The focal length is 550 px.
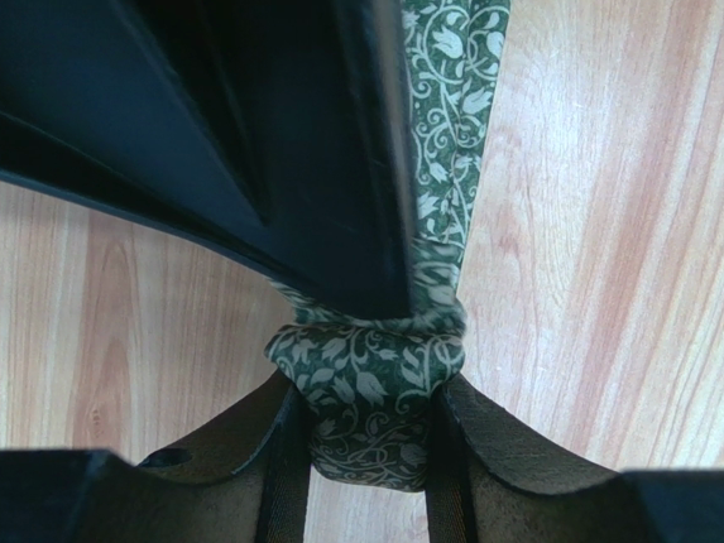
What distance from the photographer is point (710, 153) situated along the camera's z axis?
14.4 cm

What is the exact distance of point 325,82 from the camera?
0.066m

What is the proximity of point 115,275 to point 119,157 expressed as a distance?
0.263ft

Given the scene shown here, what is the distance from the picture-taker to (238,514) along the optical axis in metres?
0.054

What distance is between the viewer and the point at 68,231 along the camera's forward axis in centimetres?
14.9

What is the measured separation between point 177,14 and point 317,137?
0.021 metres

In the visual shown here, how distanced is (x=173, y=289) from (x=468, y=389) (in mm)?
87

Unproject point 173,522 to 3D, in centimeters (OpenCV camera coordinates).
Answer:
(-1.6, 2.1, 4.6)

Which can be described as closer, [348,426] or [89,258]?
[348,426]

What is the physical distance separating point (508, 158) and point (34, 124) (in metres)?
0.109

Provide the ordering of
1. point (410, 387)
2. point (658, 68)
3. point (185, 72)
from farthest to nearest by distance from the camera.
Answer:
point (658, 68), point (410, 387), point (185, 72)

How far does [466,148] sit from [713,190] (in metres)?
0.070

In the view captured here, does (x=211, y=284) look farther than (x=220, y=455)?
Yes

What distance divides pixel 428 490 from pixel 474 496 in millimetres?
51

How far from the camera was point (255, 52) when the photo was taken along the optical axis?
0.214ft

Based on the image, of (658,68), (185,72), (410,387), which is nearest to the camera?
(185,72)

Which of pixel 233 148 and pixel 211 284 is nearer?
pixel 233 148

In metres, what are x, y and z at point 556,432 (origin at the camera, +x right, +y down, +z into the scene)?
(0.057, 0.047, 0.156)

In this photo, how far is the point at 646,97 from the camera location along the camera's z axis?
0.142 meters

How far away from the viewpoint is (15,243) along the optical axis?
150 millimetres

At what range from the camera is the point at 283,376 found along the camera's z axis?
0.114m

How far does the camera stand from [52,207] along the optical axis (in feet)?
0.486

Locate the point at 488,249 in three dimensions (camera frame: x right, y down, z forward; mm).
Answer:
(35, -6, 148)
